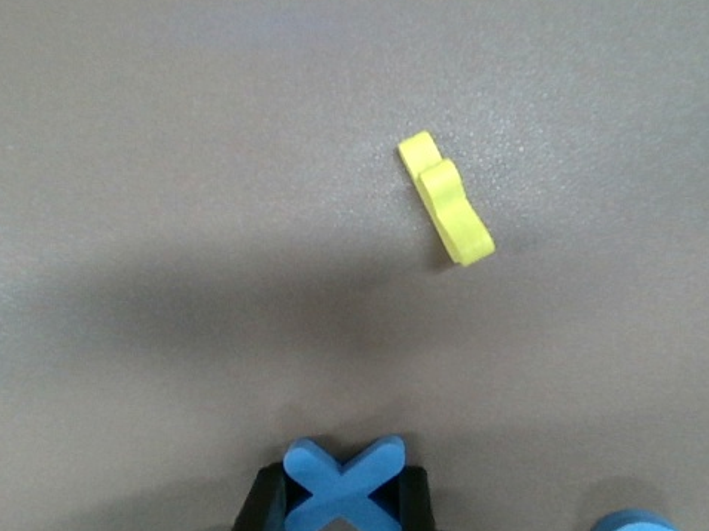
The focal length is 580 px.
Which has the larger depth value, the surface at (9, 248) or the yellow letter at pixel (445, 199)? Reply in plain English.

Between the surface at (9, 248) and the yellow letter at pixel (445, 199), the more distant from the lens is the surface at (9, 248).

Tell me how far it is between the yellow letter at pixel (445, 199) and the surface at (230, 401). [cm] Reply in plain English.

From the yellow letter at pixel (445, 199) to the surface at (230, 401) it is 7.8 centimetres.

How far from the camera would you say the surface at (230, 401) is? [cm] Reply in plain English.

The surface at (230, 401) lies at roughly 15.3 centimetres from the camera.

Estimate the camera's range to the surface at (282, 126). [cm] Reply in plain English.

From where the picture was taken, the surface at (282, 126) is about 14.8 centimetres away.

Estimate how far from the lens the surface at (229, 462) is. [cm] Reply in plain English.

The range from the camera to the surface at (229, 462) is 15.4 centimetres.

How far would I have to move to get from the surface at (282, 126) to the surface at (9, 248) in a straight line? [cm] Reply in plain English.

Going straight from the surface at (282, 126) to the surface at (9, 248) covers 7.9 centimetres.

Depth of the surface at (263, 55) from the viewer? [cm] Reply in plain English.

By my estimate, the surface at (263, 55) is 14.7 centimetres from the camera.

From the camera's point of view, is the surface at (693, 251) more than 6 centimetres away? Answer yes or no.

Yes.

